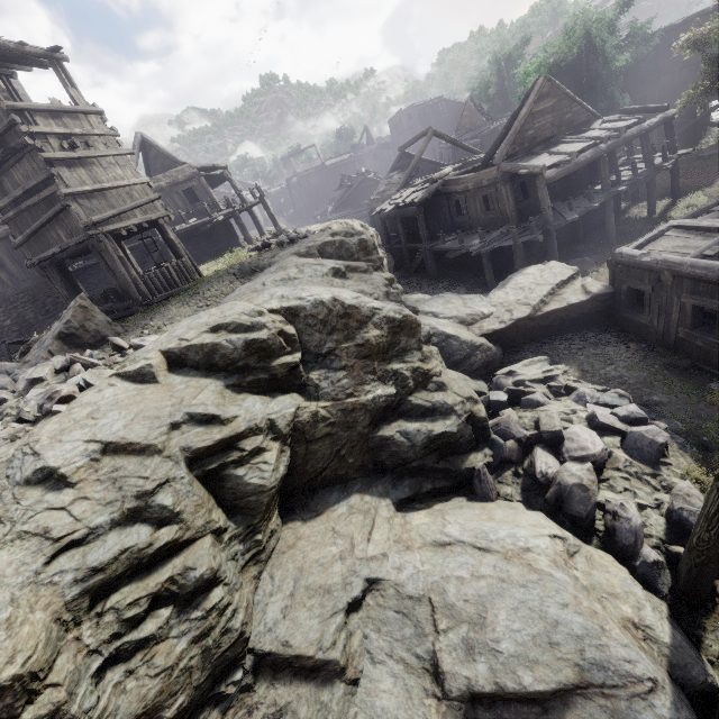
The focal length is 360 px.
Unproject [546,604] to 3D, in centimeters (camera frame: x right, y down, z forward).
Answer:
(294, 386, 565)

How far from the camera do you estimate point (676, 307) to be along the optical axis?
36.2ft

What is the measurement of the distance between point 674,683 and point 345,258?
1477 cm

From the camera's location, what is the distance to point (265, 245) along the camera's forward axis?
17.3 m

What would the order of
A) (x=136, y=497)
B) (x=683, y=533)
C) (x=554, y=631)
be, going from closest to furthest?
(x=136, y=497), (x=554, y=631), (x=683, y=533)

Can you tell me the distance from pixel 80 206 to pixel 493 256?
1973 cm

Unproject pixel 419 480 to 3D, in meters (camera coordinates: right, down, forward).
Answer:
(1.50, 3.02, 9.00)

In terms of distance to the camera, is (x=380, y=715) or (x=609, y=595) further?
(x=609, y=595)

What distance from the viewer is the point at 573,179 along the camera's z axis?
2027cm

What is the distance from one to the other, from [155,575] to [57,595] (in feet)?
3.40

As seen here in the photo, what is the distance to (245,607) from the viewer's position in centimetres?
560

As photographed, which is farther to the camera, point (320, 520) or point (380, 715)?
point (320, 520)

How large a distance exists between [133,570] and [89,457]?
5.55 ft

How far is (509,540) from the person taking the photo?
6.87m

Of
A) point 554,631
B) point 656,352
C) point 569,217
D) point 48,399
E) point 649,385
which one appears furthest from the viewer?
point 569,217

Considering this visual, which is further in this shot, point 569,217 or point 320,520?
point 569,217

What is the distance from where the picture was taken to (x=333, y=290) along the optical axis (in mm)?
8773

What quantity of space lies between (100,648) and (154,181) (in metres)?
23.8

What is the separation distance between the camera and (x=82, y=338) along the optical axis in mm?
9711

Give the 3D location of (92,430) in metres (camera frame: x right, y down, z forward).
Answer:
(-4.04, 1.08, 5.45)

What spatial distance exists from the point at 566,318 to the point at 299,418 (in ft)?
38.3

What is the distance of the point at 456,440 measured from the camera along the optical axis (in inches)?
352

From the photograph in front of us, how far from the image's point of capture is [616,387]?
36.9 feet
